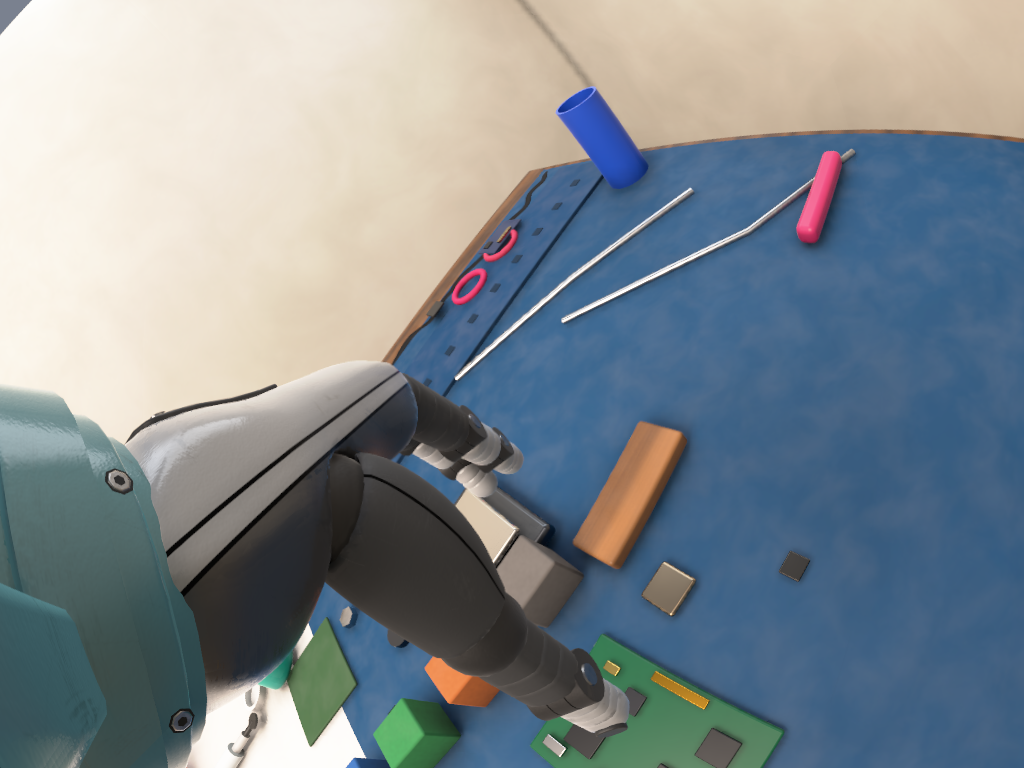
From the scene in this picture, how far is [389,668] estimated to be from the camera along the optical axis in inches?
18.17

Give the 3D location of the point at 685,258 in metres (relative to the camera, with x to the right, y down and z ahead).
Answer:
(0.204, -0.148, 0.516)

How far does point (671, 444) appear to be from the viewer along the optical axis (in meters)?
0.386

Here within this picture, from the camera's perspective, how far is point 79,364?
3.280 feet

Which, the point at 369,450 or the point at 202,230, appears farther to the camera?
the point at 202,230

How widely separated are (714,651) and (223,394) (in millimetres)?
1480

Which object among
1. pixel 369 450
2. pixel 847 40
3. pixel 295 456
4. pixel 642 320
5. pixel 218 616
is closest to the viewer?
pixel 218 616

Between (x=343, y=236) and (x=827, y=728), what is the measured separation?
1588mm

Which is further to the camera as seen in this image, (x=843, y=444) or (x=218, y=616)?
(x=843, y=444)

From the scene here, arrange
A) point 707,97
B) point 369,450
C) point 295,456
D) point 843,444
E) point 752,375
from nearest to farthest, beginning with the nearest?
point 295,456
point 369,450
point 843,444
point 752,375
point 707,97

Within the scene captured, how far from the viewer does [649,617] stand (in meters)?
0.327

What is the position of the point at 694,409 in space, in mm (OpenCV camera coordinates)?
(168, 23, 410)

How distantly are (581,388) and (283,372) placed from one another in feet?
3.937

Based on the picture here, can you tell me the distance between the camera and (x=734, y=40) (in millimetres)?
1170

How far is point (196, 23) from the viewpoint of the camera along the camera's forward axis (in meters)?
0.923

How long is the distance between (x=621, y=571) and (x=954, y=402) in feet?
1.006

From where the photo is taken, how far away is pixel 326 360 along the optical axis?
58.09 inches

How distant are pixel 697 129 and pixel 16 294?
2.530 m

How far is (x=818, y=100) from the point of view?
1159 mm

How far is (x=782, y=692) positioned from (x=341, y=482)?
1.048 feet

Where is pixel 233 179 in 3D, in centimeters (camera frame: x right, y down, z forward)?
(-84.6, -62.1, 116.2)

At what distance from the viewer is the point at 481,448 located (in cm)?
17.8

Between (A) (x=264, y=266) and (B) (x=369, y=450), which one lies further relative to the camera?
(A) (x=264, y=266)
